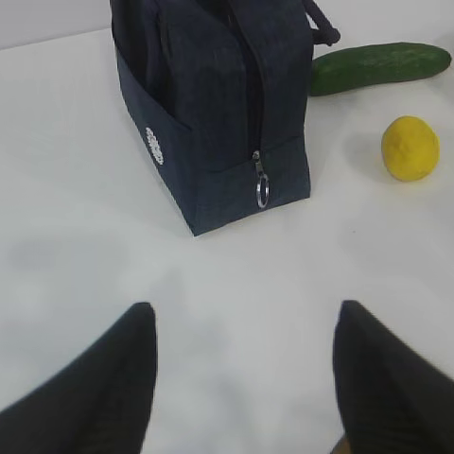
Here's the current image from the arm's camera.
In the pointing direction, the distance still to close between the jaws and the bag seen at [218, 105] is 0.212 meters.
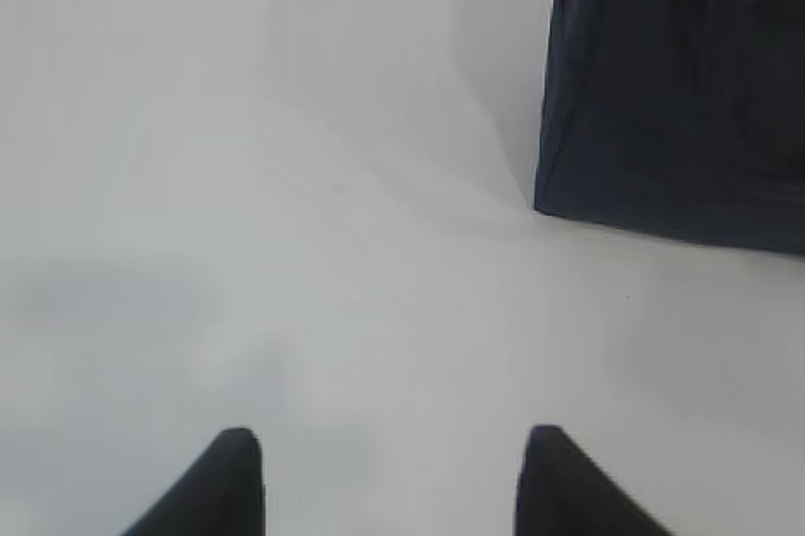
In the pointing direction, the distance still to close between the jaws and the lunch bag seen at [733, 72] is 0.197 meters.
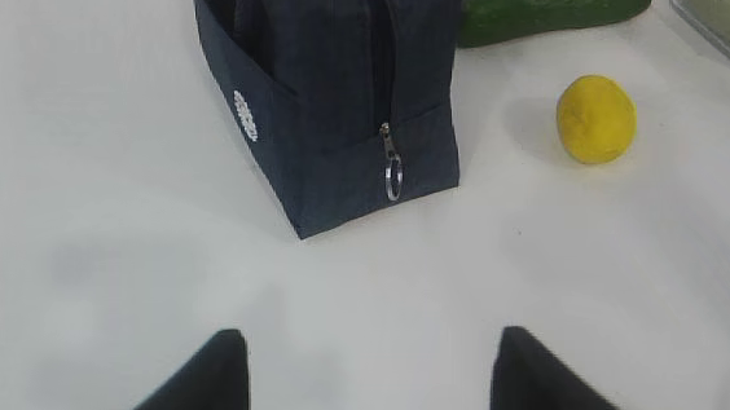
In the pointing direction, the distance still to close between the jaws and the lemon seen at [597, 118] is 0.318 meters.
